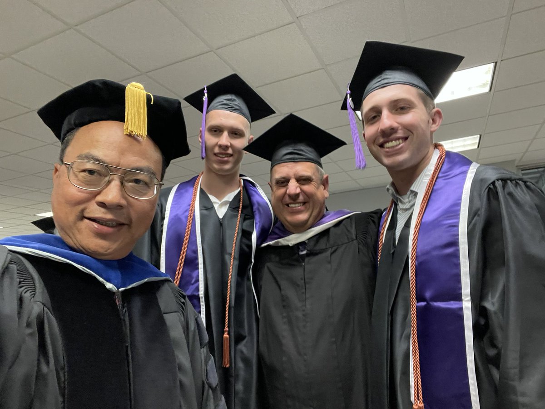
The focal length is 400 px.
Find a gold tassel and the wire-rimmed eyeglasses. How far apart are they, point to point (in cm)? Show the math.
Gold tassel: pixel (136, 111), depth ≈ 70.4 cm
Wire-rimmed eyeglasses: pixel (103, 174), depth ≈ 67.2 cm
Offset in the image plane ≈ 12.2 cm
Depth offset = 70.4 − 67.2 = 3.2 cm
Distance = √(offset in the image plane² + depth offset²) = √(12.2² + 3.2²) = 12.6 cm
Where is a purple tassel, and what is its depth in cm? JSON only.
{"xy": [354, 133], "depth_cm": 113.9}
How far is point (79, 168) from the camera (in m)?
0.665
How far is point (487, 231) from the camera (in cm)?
77.6
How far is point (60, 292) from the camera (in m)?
0.598
